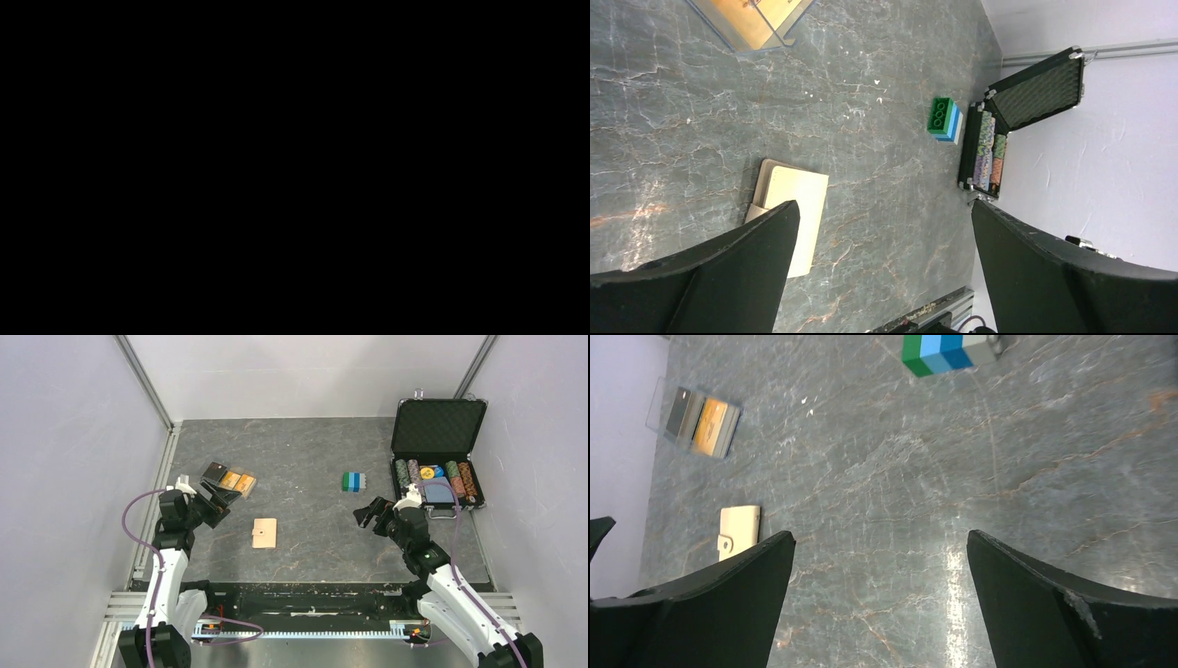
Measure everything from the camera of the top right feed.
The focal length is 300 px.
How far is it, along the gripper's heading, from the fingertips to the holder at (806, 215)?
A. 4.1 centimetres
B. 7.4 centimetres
B
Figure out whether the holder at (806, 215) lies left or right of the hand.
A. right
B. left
B
